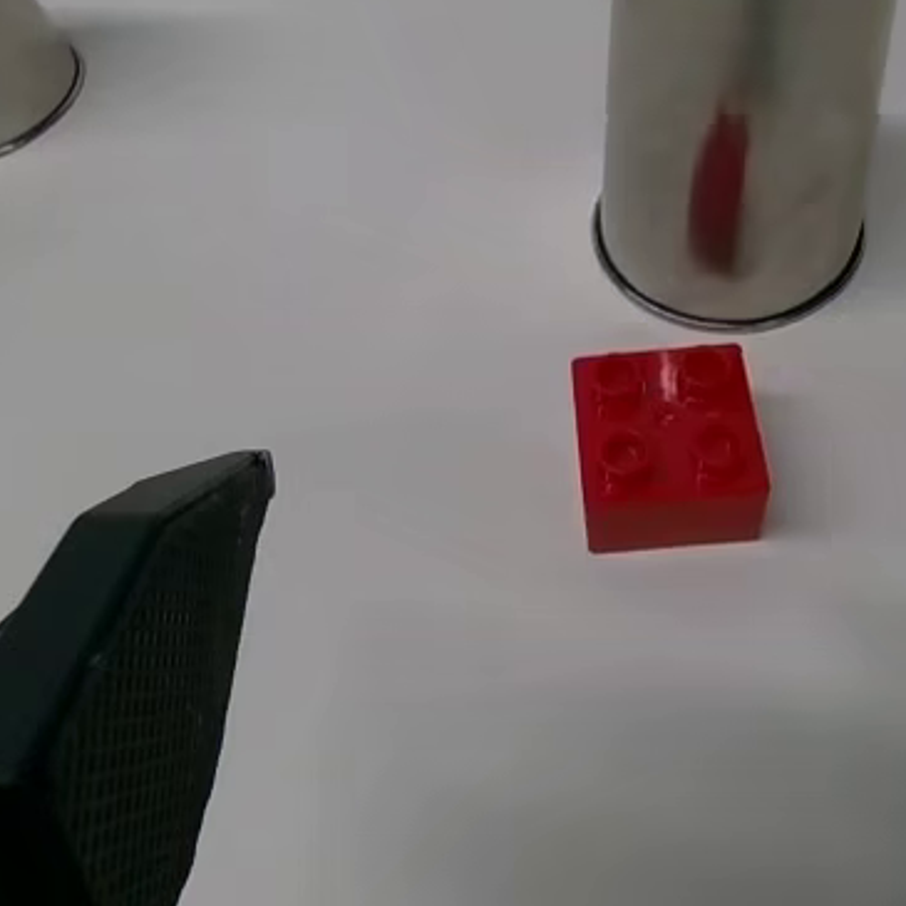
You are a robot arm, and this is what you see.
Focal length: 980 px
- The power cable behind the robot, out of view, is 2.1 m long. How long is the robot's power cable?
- The power cable is 2.1 m long.
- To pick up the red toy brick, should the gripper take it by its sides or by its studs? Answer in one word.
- Sides
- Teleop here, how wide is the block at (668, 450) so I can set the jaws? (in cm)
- Close to 3.1 cm.
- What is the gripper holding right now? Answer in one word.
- Nothing
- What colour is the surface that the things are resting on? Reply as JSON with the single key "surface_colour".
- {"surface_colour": "white"}
